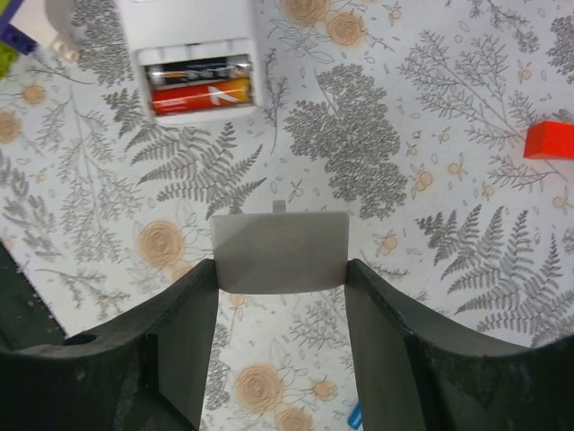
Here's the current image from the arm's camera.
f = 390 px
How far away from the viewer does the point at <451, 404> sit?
Around 2.2 inches.
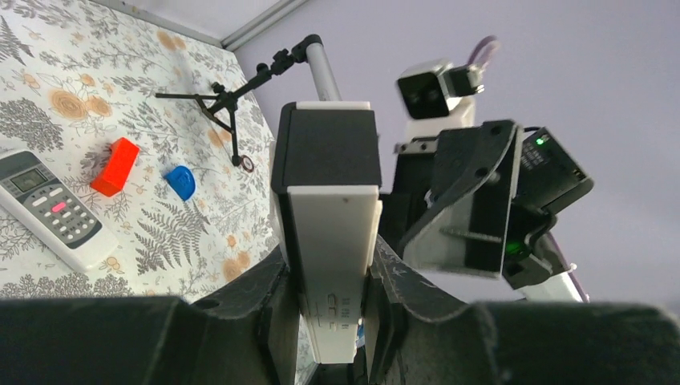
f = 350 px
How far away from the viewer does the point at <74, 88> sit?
Around 17.1 inches.
